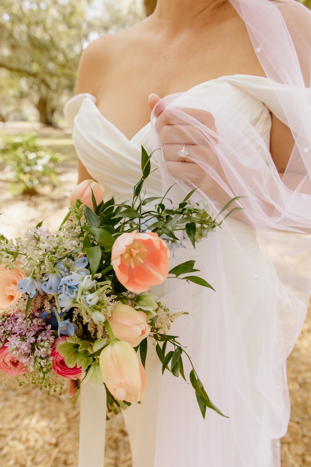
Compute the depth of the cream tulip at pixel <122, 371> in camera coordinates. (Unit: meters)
Roughly 0.465 m
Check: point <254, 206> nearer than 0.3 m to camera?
No
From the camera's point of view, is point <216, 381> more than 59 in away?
No
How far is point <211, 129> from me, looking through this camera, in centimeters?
Roughly 64.0 cm
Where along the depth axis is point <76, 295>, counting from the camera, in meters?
Roughly 0.489 m
